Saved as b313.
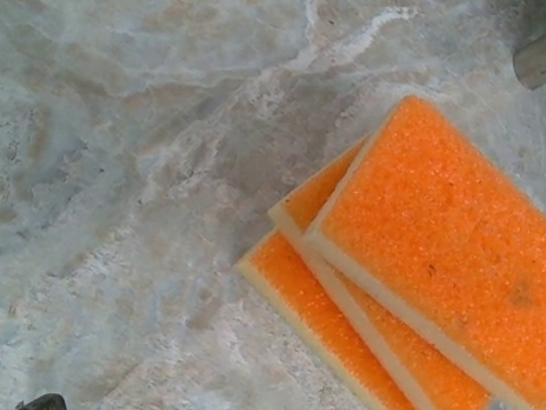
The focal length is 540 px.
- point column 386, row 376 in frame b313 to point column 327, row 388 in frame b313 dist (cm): 2.8
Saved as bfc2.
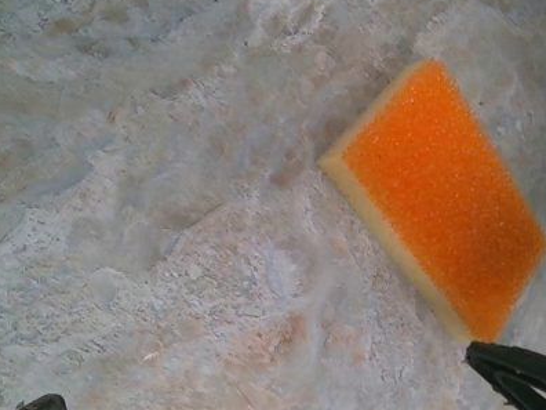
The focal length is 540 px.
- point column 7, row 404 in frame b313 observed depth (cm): 18.4
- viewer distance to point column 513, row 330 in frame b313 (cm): 18.9
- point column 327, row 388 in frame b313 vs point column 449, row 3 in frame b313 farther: point column 449, row 3 in frame b313
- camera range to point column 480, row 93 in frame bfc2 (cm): 27.2
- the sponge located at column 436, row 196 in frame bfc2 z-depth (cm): 22.5
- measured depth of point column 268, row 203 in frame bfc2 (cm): 20.7
